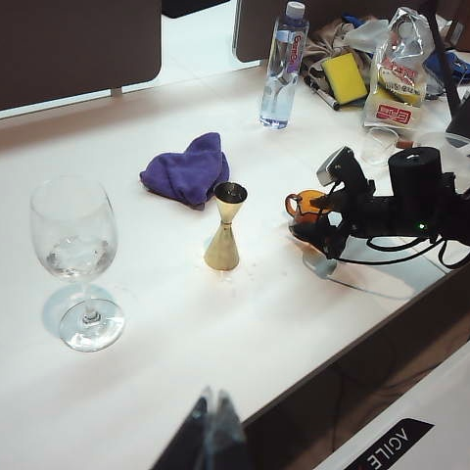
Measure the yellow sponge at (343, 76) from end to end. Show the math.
Actual size: about 10.6 cm
Opposite edges: (335, 57), (353, 100)
Apparent size = sqrt((353 - 335)^2 + (100 - 57)^2) = 47 px
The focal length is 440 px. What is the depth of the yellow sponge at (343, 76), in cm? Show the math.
Depth = focal length * actual size / apparent size = 440 * 10.6 / 47 = 99.2 cm
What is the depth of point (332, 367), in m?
1.349
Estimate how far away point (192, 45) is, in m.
1.177
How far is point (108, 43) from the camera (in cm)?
84.5
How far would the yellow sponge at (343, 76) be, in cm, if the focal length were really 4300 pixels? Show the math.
Depth = focal length * actual size / apparent size = 4300 * 10.6 / 47 = 969.8 cm
